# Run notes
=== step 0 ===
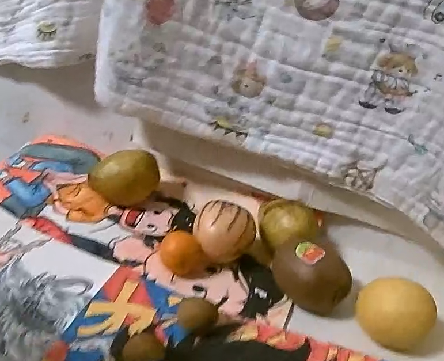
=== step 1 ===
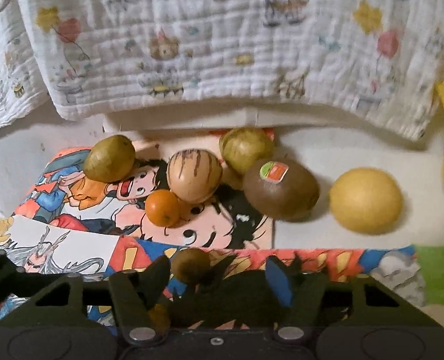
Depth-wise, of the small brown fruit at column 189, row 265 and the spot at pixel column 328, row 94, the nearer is the small brown fruit at column 189, row 265.
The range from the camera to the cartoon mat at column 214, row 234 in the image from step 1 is 22 cm.
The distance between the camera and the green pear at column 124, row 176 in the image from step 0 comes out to 41 cm.
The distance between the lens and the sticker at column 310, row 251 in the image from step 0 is 32 cm.
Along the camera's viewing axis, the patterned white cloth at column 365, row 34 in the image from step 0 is 33 cm out.
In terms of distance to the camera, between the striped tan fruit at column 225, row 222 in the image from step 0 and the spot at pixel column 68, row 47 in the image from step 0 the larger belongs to the spot at pixel column 68, row 47 in the image from step 0.
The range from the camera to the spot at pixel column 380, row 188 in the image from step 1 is 16 cm.
